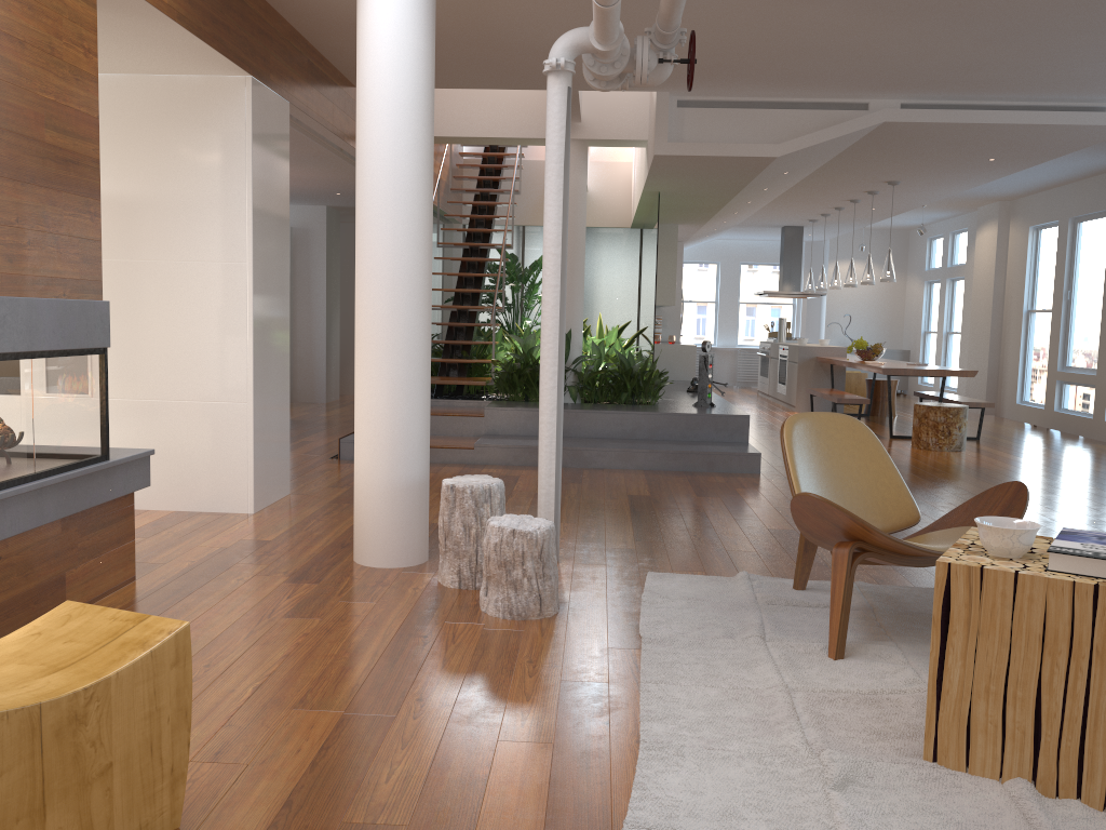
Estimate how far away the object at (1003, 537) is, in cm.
239.2
